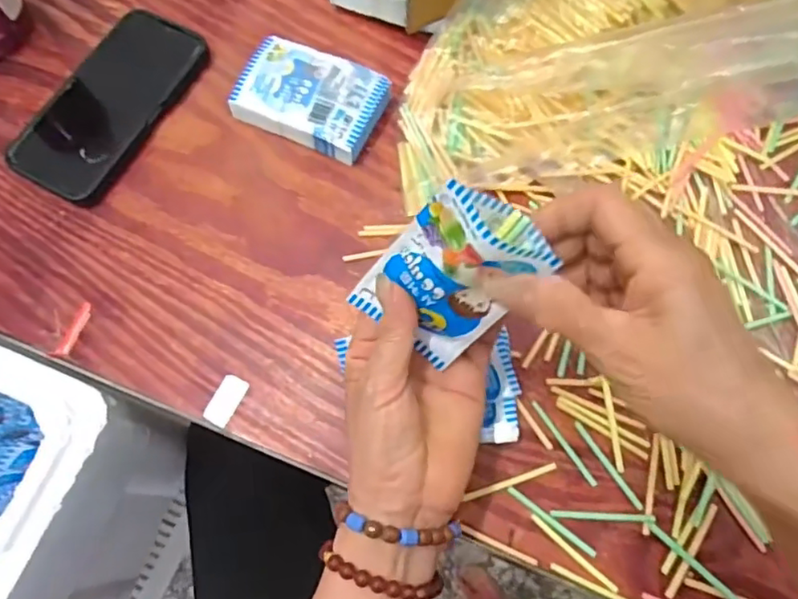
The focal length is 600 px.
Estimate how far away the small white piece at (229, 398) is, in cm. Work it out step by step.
Opposite edges: (239, 378), (211, 423)
Physical size ≈ 3.5 cm
Apparent size = √((239 − 211)² + (423 − 378)²) = 53 px
Depth = focal length × physical size ÷ apparent size = 600 × 3.5 ÷ 53 = 39.6 cm
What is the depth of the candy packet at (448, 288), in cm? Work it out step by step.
Opposite edges: (531, 219), (415, 346)
Physical size ≈ 8.3 cm
Apparent size = √((531 − 415)² + (346 − 219)²) = 172 px
Depth = focal length × physical size ÷ apparent size = 600 × 8.3 ÷ 172 = 29.0 cm
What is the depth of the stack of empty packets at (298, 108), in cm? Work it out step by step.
Opposite edges: (244, 69), (377, 124)
Physical size ≈ 11.0 cm
Apparent size = √((377 − 244)² + (124 − 69)²) = 144 px
Depth = focal length × physical size ÷ apparent size = 600 × 11.0 ÷ 144 = 45.8 cm
